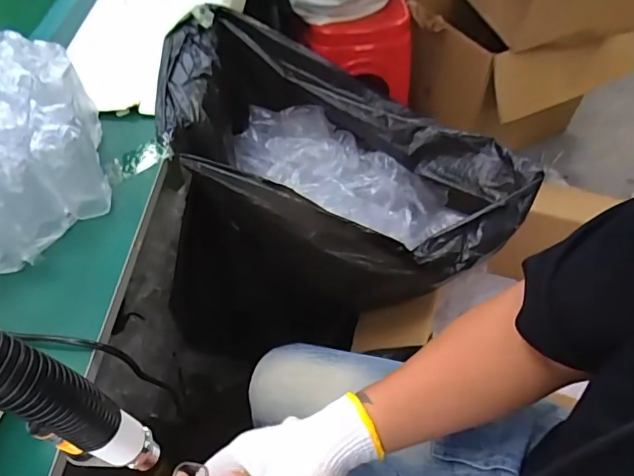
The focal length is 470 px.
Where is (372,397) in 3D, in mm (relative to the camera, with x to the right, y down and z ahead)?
(49, 143, 417)

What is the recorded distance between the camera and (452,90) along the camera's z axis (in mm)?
1545

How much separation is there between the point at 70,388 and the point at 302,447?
0.792 ft

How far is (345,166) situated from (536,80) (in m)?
0.87

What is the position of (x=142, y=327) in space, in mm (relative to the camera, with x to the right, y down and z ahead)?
(-442, 227, 1146)

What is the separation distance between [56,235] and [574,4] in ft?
4.43

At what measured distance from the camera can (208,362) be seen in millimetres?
1110

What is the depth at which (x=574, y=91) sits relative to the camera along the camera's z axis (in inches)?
57.84

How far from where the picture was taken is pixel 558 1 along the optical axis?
127.7 centimetres

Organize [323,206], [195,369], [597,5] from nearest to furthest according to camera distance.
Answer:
[323,206]
[195,369]
[597,5]

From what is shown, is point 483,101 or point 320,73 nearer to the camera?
point 320,73

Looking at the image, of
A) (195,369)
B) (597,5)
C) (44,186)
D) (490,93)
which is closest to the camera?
(44,186)

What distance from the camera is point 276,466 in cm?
38.4

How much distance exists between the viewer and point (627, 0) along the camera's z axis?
136.4 centimetres

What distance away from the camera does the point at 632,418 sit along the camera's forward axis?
267 millimetres

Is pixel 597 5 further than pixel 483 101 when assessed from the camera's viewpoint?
No

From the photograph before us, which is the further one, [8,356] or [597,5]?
[597,5]

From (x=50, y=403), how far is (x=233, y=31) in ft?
2.43

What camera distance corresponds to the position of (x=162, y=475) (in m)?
0.89

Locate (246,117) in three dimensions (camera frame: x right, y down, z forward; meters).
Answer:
(-0.140, -0.229, 0.937)

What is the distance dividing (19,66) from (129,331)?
750 mm

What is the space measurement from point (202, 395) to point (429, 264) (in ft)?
2.19

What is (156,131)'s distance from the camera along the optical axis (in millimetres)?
632
